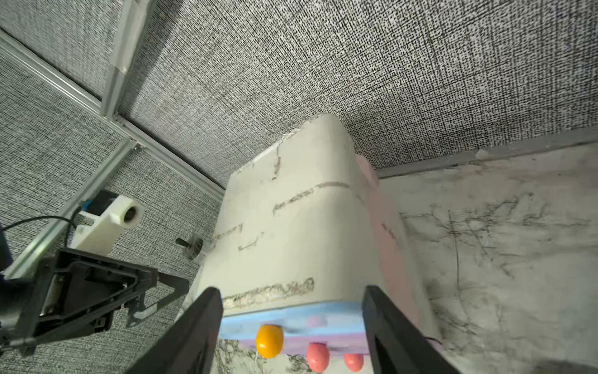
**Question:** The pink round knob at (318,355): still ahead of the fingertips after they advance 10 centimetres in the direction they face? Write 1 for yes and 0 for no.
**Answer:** 0

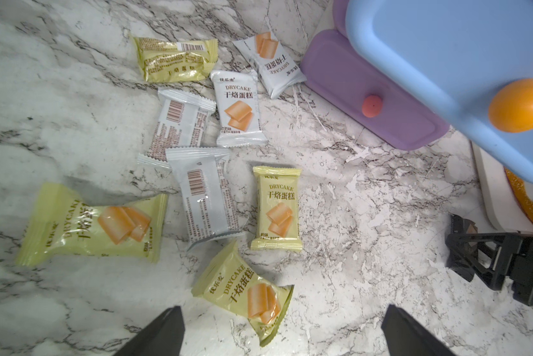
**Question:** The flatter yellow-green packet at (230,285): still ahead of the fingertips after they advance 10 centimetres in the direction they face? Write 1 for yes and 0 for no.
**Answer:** 0

